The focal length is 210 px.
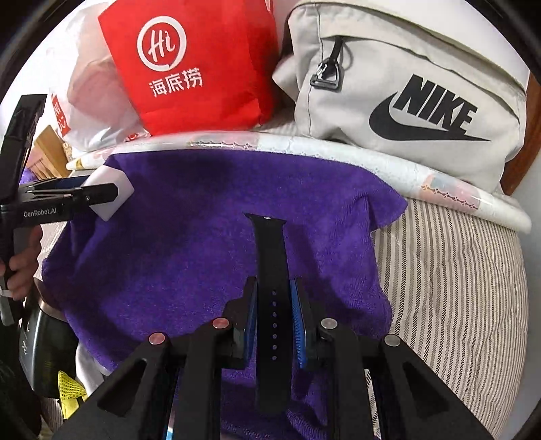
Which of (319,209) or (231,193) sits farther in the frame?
(231,193)

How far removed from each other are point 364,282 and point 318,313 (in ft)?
0.15

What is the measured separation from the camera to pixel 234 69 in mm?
182

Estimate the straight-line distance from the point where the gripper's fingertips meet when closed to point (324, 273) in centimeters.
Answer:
3.4

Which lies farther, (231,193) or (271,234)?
(231,193)

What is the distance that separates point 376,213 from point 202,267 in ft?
0.47

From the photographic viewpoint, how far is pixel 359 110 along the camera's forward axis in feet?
0.53

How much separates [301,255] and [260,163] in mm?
87

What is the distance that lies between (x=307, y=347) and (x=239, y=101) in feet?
0.86

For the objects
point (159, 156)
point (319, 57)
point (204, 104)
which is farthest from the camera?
point (204, 104)

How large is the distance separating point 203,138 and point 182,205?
0.249 ft

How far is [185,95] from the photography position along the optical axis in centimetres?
21.9

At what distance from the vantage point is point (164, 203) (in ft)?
0.67

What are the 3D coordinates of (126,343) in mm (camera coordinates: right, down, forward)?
(-131, 100, 128)

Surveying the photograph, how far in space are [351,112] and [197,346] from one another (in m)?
0.21

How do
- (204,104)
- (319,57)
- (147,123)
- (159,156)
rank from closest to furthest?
(319,57) → (159,156) → (204,104) → (147,123)

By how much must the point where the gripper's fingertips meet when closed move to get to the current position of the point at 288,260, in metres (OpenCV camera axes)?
(0.009, -0.014, 0.026)

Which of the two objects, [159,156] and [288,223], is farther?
[159,156]

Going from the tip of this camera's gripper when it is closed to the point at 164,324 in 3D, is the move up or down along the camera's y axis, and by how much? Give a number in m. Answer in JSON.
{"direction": "down", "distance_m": 0.039}

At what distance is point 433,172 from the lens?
0.15m

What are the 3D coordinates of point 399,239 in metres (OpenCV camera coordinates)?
(0.112, 0.008, 0.164)

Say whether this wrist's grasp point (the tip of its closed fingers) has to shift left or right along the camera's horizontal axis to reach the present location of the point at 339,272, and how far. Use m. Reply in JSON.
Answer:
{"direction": "right", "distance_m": 0.040}

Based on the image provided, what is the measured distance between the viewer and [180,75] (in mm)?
192

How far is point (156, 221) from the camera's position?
0.19 meters

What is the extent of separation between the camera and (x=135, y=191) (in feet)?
0.71

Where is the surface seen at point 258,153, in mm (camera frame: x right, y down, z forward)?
(-15, -70, 179)

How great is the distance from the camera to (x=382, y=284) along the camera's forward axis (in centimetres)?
14.7
